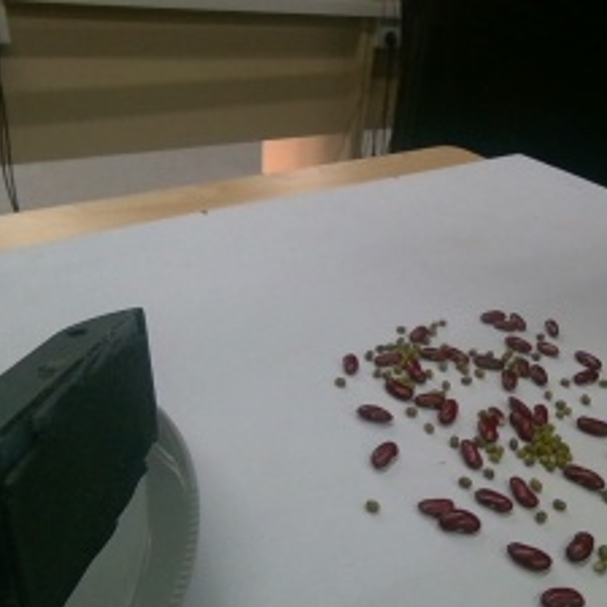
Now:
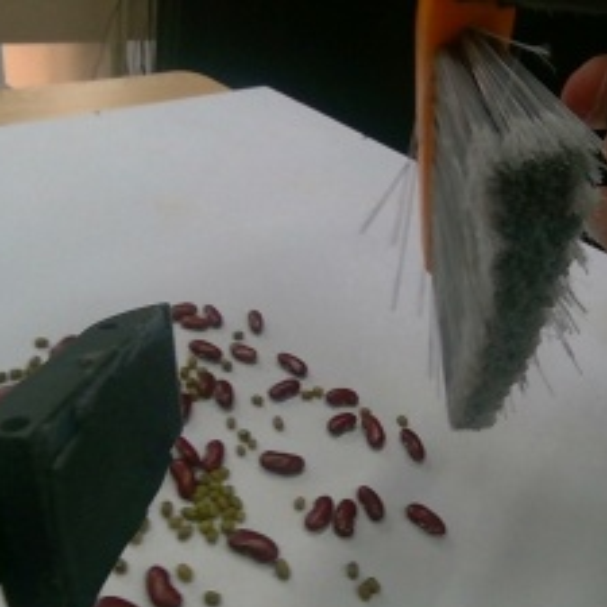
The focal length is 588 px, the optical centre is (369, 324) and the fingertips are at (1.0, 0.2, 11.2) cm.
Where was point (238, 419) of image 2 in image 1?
[553, 393]
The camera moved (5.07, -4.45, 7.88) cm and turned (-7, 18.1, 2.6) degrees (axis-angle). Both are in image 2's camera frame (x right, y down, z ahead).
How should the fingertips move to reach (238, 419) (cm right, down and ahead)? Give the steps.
Match in image 1: (553, 393)
Lens distortion: small
Without the rotation = (553, 393) rotated by (7, -18.1, -2.6) degrees = (362, 315)
Disparity in x = 362 − 238 = 124 px
Pixels from centre = 362 − 369 = -7 px
Depth = (focal length × move right − pixels from centre × move ahead) / disparity = (588 × 5.07 − (-7) × 7.88) / 124 = (2981.16 − (-55.16)) / 124 = 3036.32 / 124 = 24.5 cm
Right of the camera = (x − centre x) × depth / focal length = (238 − 369) × 24.5 / 588 = -5.5 cm
Down from the camera = (y − centre y) × depth / focal length = (419 − 324) × 24.5 / 588 = 4.0 cm
From the fingertips = (right, down, depth) − fingertips = (-5.5, 4.0, 24.5) − (1.0, 0.2, 11.2) = (-6.5, 3.8, 13.3) cm
Between the fingers? no
